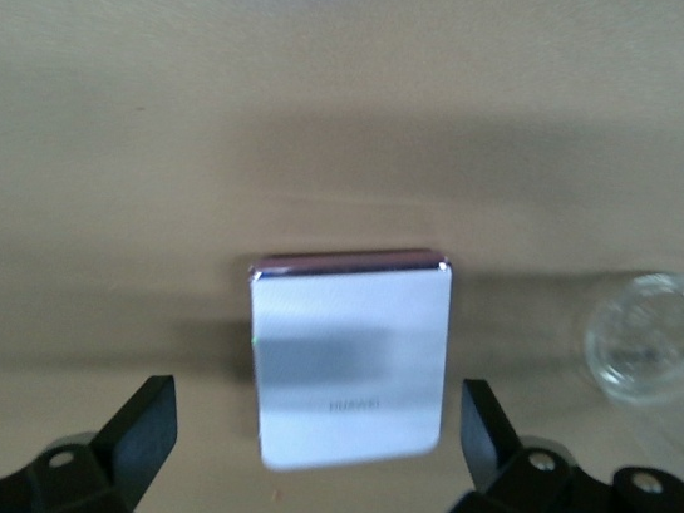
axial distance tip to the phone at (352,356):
2.9 centimetres
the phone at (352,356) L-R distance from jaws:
1.0 centimetres to the right
